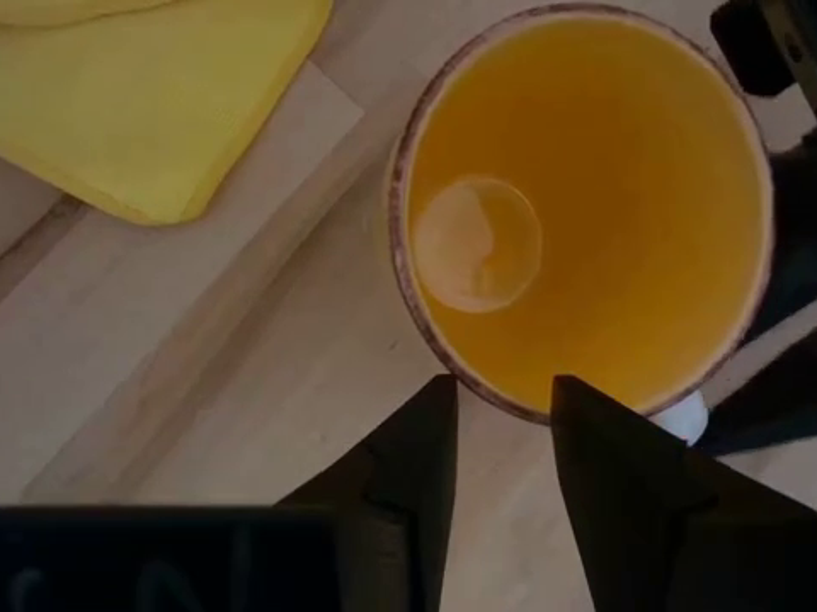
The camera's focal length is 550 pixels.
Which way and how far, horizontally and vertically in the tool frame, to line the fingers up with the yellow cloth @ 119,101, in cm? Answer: To line the gripper up with the yellow cloth @ 119,101 in its own frame, it should move 11.5 cm left and 5.9 cm up.
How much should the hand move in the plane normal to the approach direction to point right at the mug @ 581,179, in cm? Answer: In the gripper frame, pointing the fingers straight at the mug @ 581,179 calls for a shift of 2.3 cm right and 3.8 cm up.
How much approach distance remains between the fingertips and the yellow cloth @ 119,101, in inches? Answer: 3.2 in from the fingertips.
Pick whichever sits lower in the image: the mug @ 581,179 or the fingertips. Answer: In the image, the fingertips appear lower than the mug @ 581,179.
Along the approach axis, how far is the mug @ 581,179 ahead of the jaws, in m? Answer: That'd be 0.062 m.
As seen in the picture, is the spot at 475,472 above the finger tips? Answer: No.
